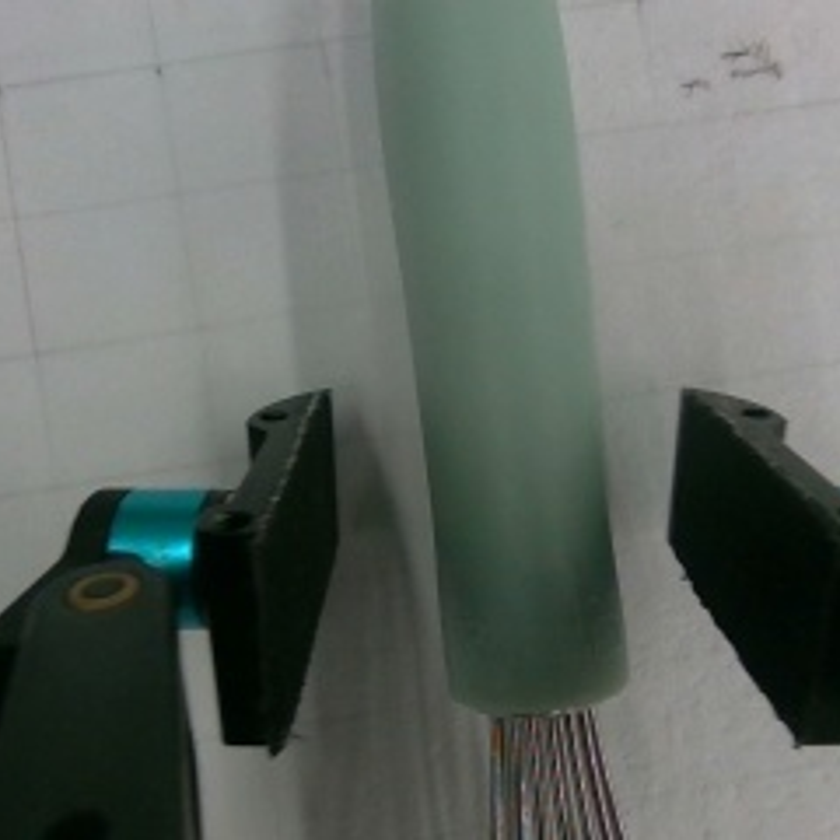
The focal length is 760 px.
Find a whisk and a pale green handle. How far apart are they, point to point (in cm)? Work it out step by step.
Whisk: pixel (554, 803), depth ≈ 10.6 cm
Pale green handle: pixel (470, 61), depth ≈ 9.0 cm
Offset across the image ≈ 9.7 cm
Depth offset = 10.6 − 9.0 = 1.6 cm
Straight-line distance = √(offset across the image² + depth offset²) = √(9.7² + 1.6²) = 9.8 cm
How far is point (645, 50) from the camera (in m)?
0.114
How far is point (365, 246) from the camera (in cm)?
11.2
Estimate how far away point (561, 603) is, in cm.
8.4
